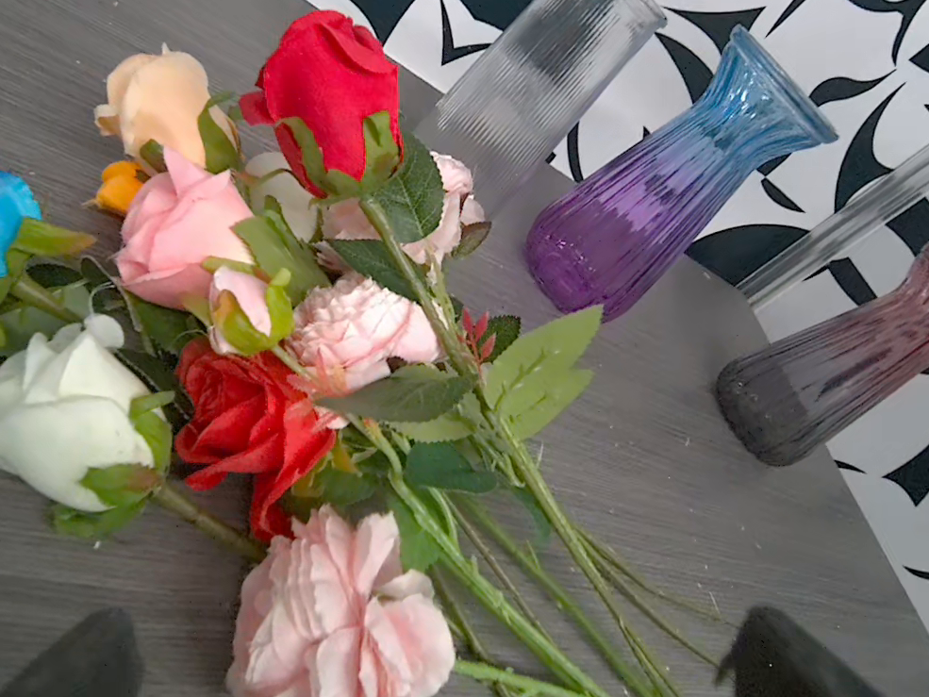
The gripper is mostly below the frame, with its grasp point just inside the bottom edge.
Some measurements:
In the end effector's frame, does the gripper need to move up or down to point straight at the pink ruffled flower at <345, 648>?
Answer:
It's down.
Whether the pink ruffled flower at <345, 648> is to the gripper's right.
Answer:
nope
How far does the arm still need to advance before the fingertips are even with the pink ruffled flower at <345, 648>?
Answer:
Estimated 0.069 meters.
